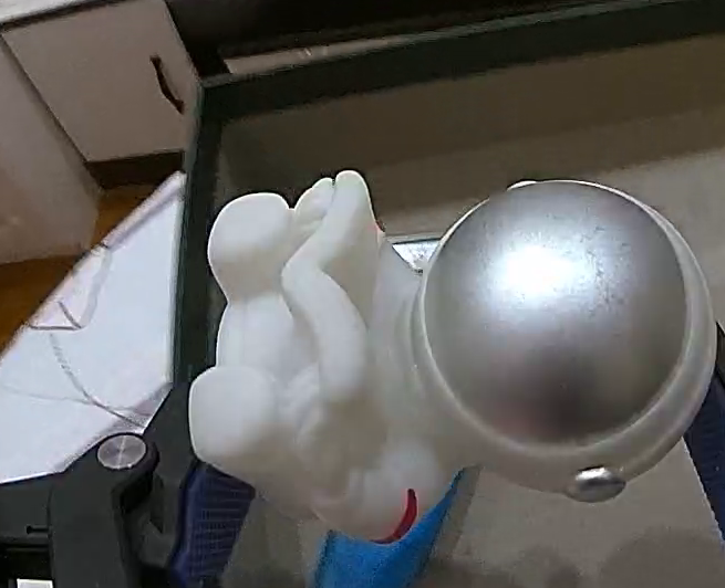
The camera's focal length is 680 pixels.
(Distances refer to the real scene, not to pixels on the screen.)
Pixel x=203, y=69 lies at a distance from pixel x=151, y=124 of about 0.153 meters.
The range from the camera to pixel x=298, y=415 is 0.079 meters.
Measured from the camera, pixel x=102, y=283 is 0.244 meters away.
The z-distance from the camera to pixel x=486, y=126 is 0.219 meters.
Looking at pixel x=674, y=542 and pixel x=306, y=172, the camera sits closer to pixel x=674, y=542.
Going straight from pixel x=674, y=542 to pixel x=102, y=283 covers 0.207 meters.
